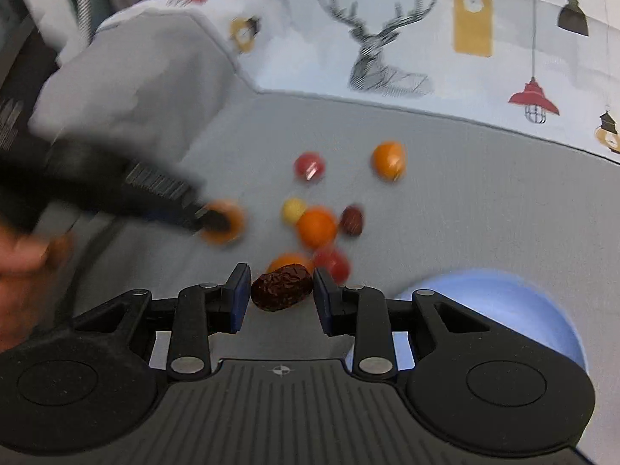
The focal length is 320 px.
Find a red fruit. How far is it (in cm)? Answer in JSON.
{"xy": [329, 257], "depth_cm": 24.9}
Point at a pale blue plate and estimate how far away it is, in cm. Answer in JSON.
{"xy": [499, 296], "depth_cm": 19.7}
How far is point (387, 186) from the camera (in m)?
0.313
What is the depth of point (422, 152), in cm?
33.0
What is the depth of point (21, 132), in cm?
10.8
